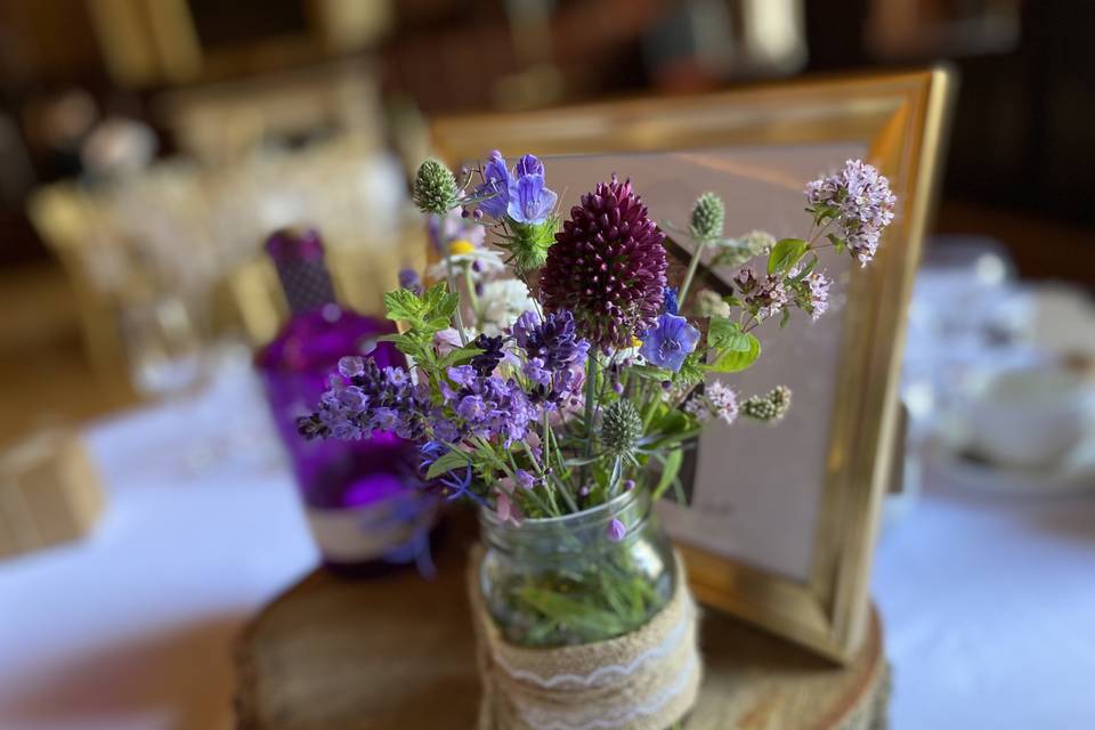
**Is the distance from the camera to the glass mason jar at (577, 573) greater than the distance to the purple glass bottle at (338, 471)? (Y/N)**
N

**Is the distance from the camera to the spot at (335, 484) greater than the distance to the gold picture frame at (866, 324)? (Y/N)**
Y

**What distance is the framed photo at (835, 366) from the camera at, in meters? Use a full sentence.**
In camera coordinates, the framed photo at (835, 366) has a depth of 0.511 m.

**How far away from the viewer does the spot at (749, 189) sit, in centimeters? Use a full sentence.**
The range from the camera to the spot at (749, 189) is 50.3 cm.

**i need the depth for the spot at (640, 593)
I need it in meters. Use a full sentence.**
In camera coordinates, the spot at (640, 593) has a depth of 0.482 m.

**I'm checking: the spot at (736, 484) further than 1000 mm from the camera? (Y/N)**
N

